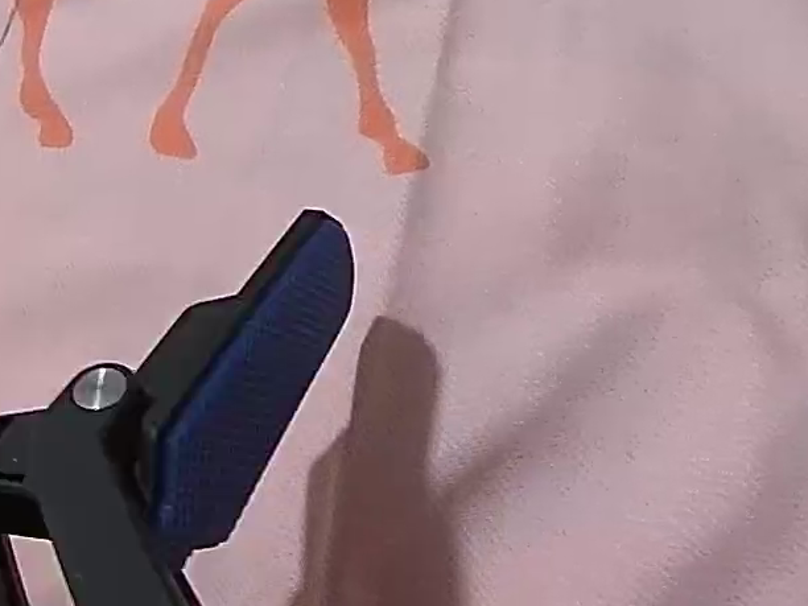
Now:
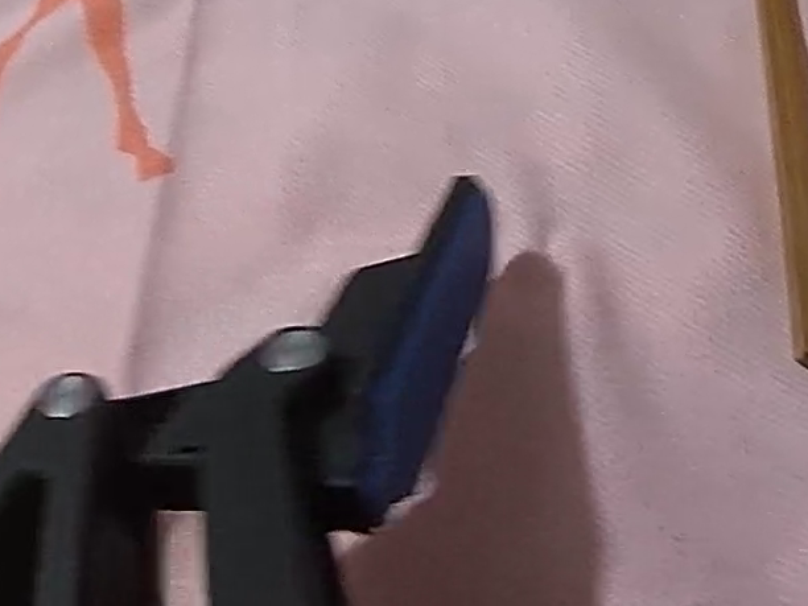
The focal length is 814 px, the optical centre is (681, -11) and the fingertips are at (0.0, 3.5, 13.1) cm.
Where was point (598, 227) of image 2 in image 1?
out of view
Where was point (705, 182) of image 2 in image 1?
out of view
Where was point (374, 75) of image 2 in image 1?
[649, 101]
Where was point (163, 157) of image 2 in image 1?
[415, 151]
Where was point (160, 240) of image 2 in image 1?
[410, 242]
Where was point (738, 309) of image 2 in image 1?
out of view
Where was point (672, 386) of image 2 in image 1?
out of view
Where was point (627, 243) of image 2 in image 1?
out of view
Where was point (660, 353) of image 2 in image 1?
out of view
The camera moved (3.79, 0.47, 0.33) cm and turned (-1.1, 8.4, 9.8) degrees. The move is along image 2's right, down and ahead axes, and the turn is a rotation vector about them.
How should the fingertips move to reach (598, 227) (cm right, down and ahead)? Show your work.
Match in image 1: out of view, so can't triangulate
Depth ≈ 13.6 cm
Right of the camera = (x - centre x) × depth / focal length = (598 - 681) × 13.6 / 814 = -1.4 cm
Down from the camera = (y - centre y) × depth / focal length = (227 - (-11)) × 13.6 / 814 = 4.0 cm
Offset = (right, down, depth) - fingertips = (-1.4, 4.0, 13.6) - (0.0, 3.5, 13.1) = (-1.4, 0.5, 0.5) cm
If I closed now, would that point be between the fingertips? yes
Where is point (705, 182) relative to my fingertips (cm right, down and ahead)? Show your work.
Match in image 1: out of view, so can't triangulate
Depth ≈ 14.4 cm
Right of the camera = (x - centre x) × depth / focal length = (705 - 681) × 14.4 / 814 = 0.4 cm
Down from the camera = (y - centre y) × depth / focal length = (182 - (-11)) × 14.4 / 814 = 3.4 cm
Offset = (right, down, depth) - fingertips = (0.4, 3.4, 14.4) - (0.0, 3.5, 13.1) = (0.4, -0.1, 1.3) cm
If I closed now, would that point be between the fingertips? maybe
